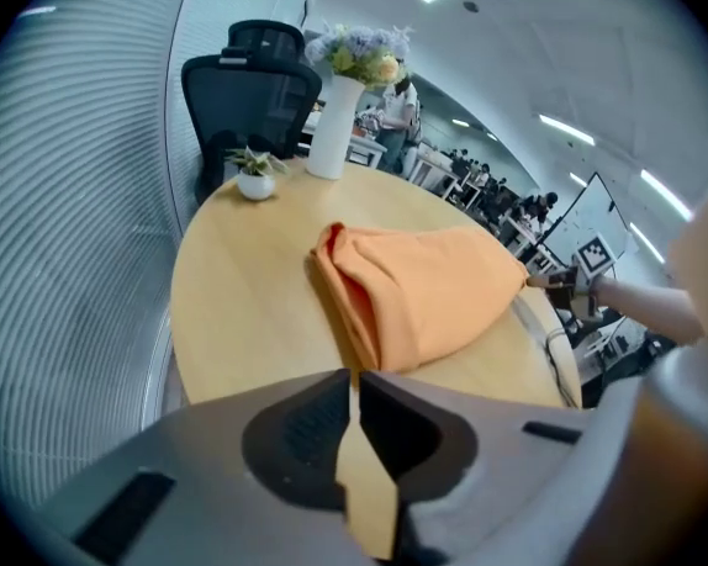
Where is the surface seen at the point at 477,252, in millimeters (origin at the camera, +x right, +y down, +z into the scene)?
(234, -58, 308)

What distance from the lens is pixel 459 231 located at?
1.111ft

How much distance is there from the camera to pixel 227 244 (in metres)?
0.20

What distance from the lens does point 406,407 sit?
0.07 metres

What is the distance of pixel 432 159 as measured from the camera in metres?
3.08

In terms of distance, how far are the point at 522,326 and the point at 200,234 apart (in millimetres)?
565

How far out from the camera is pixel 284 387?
0.08 meters

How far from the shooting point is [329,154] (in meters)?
0.39

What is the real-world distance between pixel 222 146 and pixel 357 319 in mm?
830

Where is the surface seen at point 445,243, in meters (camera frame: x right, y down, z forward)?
(0.163, -0.070, 0.305)

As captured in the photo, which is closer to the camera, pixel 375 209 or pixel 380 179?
pixel 375 209

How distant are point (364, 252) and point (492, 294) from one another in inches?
8.75

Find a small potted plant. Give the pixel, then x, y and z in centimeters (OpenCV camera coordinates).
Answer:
[254,180], at (-15.1, -15.5, 24.1)

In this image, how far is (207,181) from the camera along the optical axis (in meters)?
0.61

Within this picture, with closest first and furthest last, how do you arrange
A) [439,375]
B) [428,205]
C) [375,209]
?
[439,375] < [375,209] < [428,205]

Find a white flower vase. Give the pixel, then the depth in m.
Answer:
(331, 135), 0.357 m

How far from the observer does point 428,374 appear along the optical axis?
17.2 cm

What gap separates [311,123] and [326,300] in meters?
1.53

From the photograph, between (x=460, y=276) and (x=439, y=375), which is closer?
(x=439, y=375)
